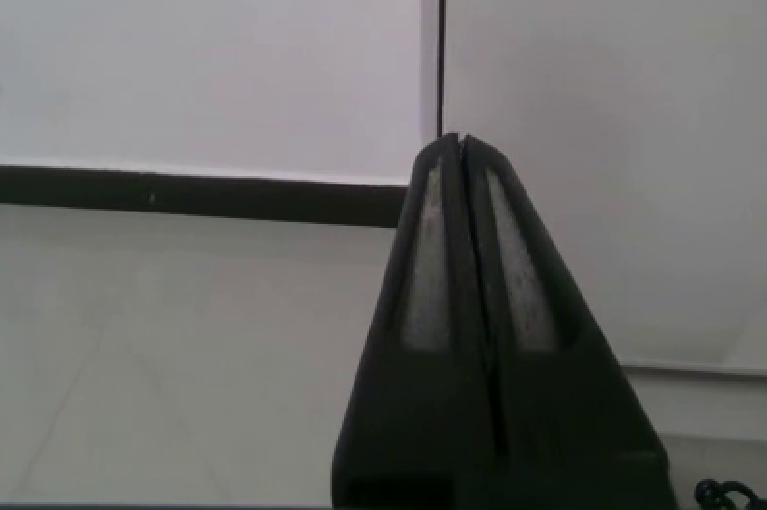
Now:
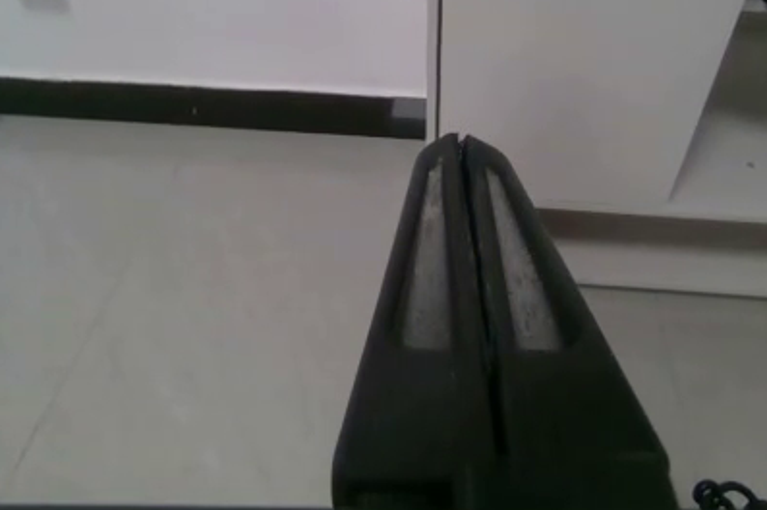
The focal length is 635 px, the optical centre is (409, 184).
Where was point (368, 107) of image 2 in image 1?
[353, 195]
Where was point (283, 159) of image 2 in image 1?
[254, 257]
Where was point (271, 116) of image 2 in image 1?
[241, 205]
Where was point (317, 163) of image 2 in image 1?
[295, 262]
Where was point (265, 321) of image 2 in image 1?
[226, 487]
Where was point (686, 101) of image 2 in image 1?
[760, 258]
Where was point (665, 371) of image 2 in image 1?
out of view
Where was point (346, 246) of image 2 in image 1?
[327, 377]
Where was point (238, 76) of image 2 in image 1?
[201, 161]
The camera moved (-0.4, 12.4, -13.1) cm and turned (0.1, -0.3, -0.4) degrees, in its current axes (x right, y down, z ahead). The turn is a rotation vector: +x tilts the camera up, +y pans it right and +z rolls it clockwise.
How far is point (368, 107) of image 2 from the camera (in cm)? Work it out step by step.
In image 1: (353, 195)
Lens distortion: small
Corrected for the turn = (353, 195) rotated by (-0.1, 0.3, 0.4) degrees = (356, 196)
Disparity in y = 196 - 107 = 89 px
Pixels from centre = 196 - 184 = 12 px
Depth = (focal length * move down - pixels from centre * move ahead) / disparity = (635 * 12.4 - 12 * (-13.1)) / 89 = (7874 - (-157.2)) / 89 = 8031.2 / 89 = 90.2 cm
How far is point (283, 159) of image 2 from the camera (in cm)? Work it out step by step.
In image 1: (254, 257)
Lens distortion: small
Corrected for the turn = (254, 257) rotated by (-0.1, 0.3, 0.4) degrees = (257, 257)
Disparity in y = 257 - 159 = 98 px
Pixels from centre = 257 - 184 = 73 px
Depth = (focal length * move down - pixels from centre * move ahead) / disparity = (635 * 12.4 - 73 * (-13.1)) / 98 = (7874 - (-956.3)) / 98 = 8830.3 / 98 = 90.1 cm
